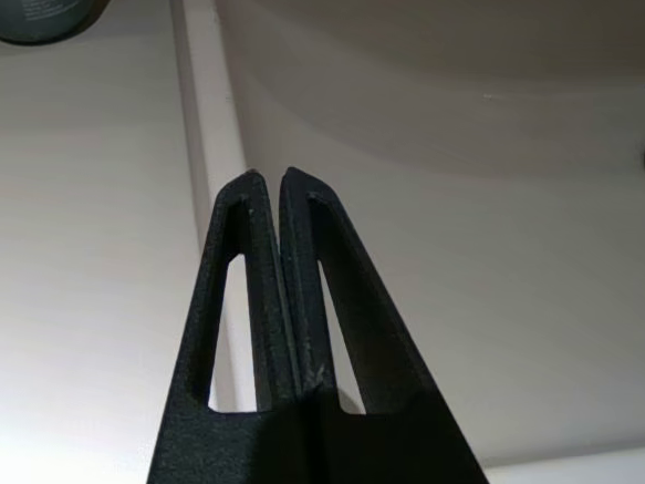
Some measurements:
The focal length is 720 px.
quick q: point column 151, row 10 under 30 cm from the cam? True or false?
false

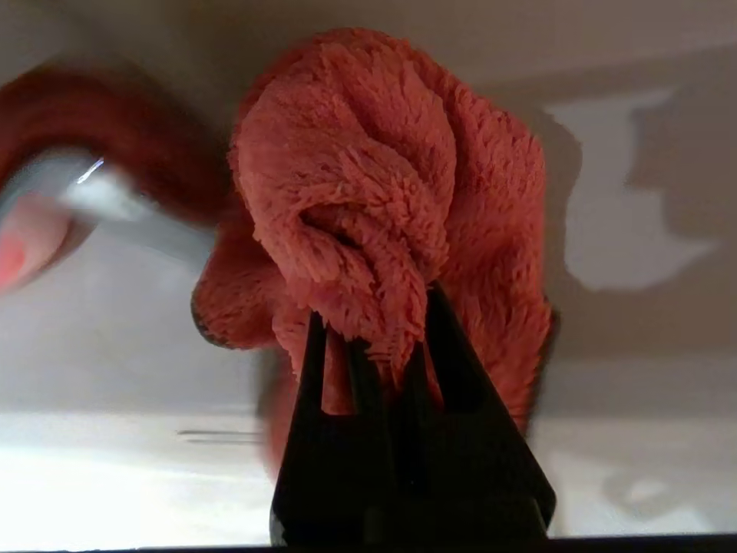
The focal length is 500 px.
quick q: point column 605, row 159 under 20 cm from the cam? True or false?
true

